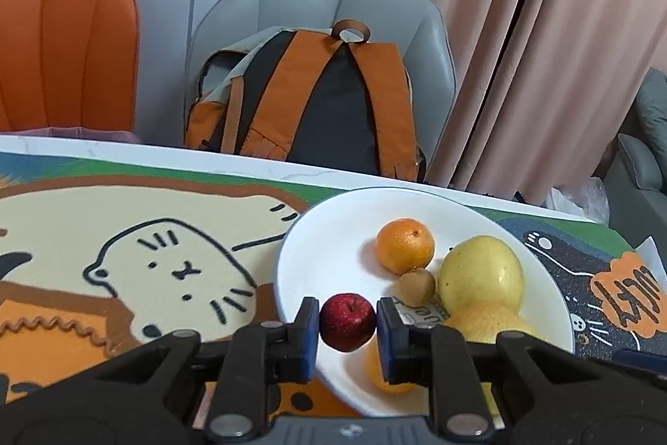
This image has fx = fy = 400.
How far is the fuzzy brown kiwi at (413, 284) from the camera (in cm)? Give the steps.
Real span ≈ 2.6 cm
Endpoints: (413, 270), (413, 308)
Apparent span = 308 − 270 = 38 px
Distance = focal length × real span / apparent span = 400 × 2.6 / 38 = 27.4 cm
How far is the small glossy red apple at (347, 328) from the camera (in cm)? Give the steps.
Real span ≈ 2.2 cm
Endpoints: (347, 292), (347, 352)
Apparent span = 352 − 292 = 60 px
Distance = focal length × real span / apparent span = 400 × 2.2 / 60 = 14.7 cm
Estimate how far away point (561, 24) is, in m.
1.309
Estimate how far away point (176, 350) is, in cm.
8.7
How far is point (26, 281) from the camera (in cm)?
21.4
